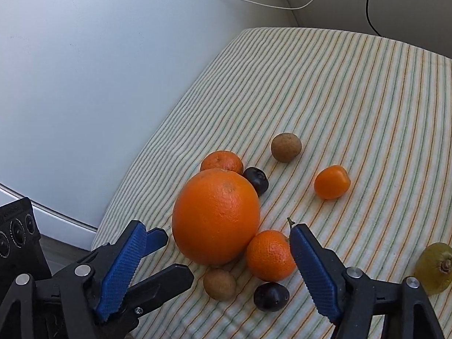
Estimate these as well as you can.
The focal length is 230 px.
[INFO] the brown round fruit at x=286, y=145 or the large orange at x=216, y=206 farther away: the brown round fruit
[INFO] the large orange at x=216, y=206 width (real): 0.058 m
